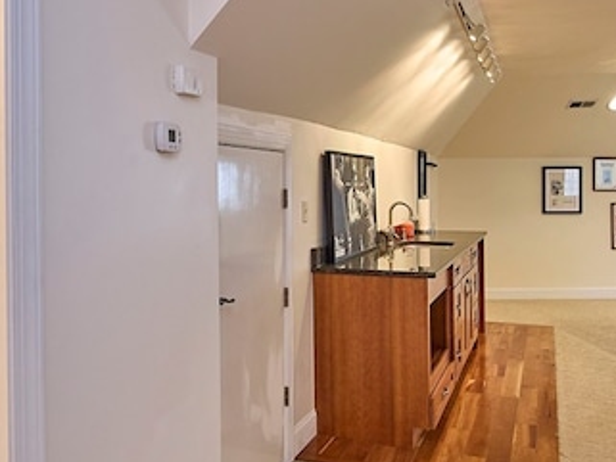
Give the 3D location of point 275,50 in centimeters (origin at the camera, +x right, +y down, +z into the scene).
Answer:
(-12, -62, 243)

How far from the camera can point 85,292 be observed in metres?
1.47

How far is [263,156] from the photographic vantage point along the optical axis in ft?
9.53

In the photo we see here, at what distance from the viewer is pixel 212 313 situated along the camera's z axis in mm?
2078

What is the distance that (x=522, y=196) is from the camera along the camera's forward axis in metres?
8.33

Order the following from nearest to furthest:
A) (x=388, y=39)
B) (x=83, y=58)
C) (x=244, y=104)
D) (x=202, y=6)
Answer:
(x=83, y=58) < (x=202, y=6) < (x=244, y=104) < (x=388, y=39)

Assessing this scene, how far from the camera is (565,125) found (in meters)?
7.67

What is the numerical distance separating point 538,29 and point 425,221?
200cm

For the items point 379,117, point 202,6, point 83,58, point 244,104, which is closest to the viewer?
point 83,58

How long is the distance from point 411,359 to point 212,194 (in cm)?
160

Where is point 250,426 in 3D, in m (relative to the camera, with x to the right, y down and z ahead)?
(-0.24, 0.80, 2.69)

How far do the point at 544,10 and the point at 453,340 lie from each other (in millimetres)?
2036

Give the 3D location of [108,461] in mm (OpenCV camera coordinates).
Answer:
(-473, 545, 1530)

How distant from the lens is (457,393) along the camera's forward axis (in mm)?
4284

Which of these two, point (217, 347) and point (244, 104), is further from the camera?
point (244, 104)

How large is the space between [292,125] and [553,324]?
4.45 meters

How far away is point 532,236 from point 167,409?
7.20 metres

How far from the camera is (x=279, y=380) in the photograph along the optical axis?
299 cm

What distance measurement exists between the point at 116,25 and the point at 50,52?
0.88ft

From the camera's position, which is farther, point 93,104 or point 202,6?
point 202,6

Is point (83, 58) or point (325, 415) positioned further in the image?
point (325, 415)

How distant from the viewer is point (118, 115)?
5.30ft

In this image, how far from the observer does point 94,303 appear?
1.50 m
